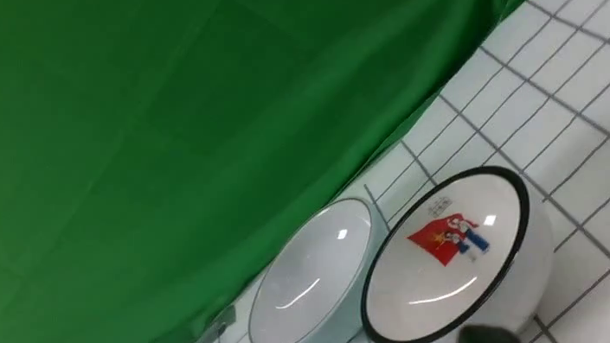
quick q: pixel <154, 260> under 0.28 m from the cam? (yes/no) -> no
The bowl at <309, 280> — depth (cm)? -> ~60.2 cm
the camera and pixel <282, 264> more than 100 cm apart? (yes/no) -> no
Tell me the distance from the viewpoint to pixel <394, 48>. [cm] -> ~64.7 cm
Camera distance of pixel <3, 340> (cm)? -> ~73.2 cm
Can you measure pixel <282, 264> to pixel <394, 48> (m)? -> ~0.200 m
